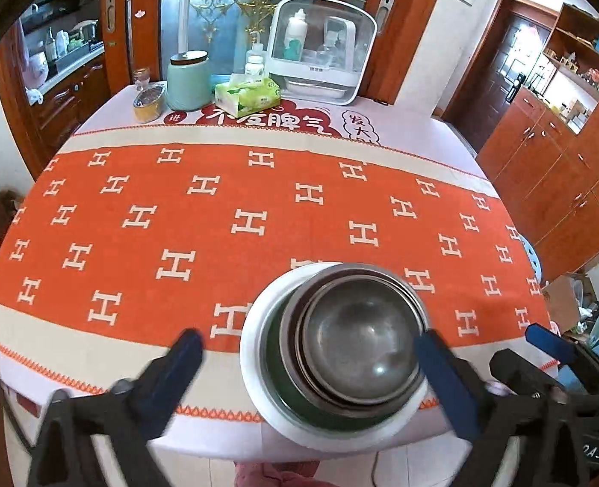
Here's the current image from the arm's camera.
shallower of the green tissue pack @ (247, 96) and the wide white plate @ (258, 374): The wide white plate.
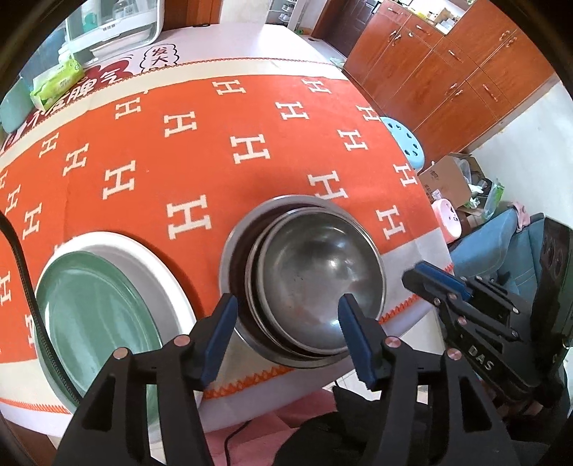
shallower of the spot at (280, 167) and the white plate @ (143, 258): The white plate @ (143, 258).
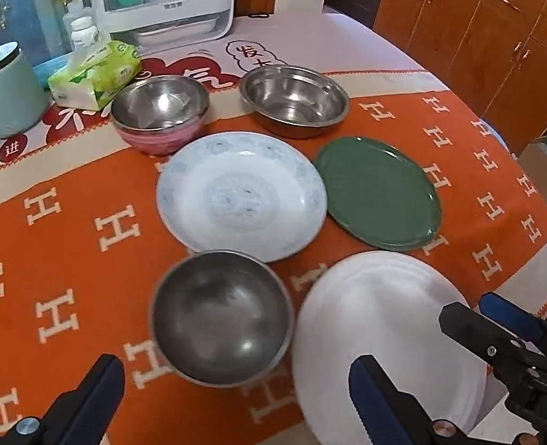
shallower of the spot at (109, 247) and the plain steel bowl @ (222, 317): The plain steel bowl @ (222, 317).
